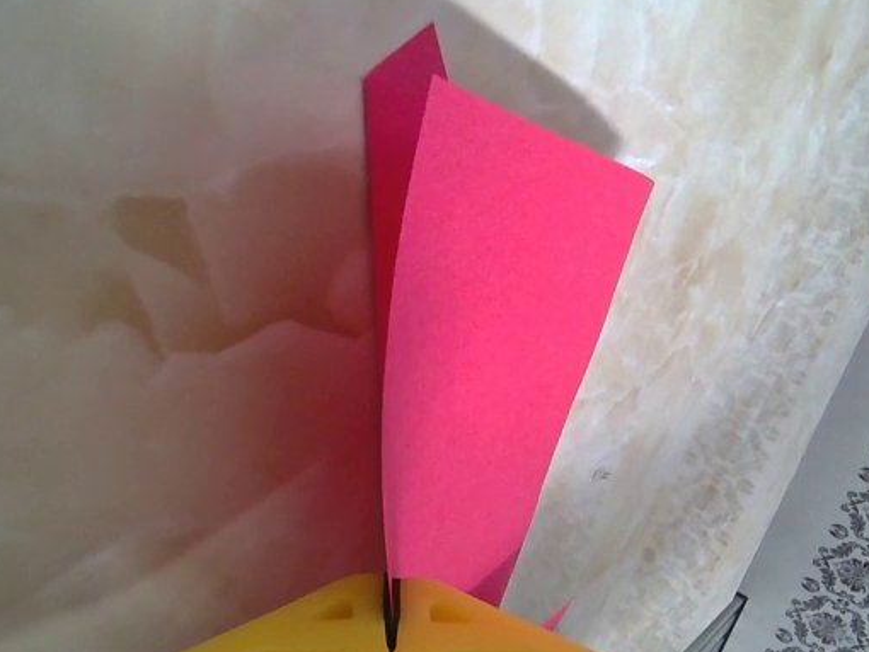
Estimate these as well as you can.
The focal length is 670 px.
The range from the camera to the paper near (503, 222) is 12.4 centimetres.
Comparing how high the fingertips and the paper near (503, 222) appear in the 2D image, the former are lower.
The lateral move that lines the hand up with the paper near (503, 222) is 2.0 centimetres right.
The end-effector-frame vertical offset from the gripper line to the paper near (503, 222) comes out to 4.2 centimetres up.
